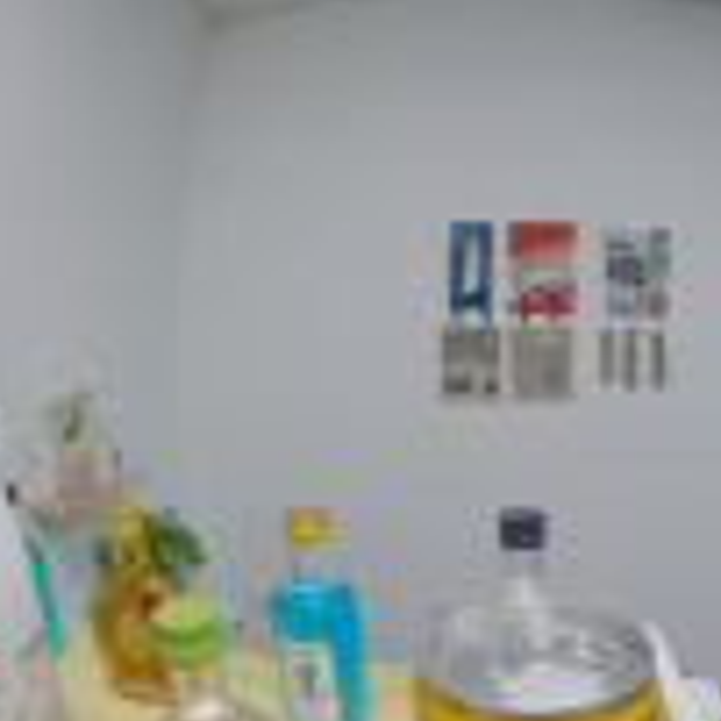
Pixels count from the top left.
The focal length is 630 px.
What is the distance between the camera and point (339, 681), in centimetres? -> 23 cm
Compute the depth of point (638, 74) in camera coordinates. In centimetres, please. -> 179 cm
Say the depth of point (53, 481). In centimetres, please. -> 148 cm
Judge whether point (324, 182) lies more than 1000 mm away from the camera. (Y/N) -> Y
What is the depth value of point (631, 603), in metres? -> 1.78 m
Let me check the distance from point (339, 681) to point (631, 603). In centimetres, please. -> 190 cm
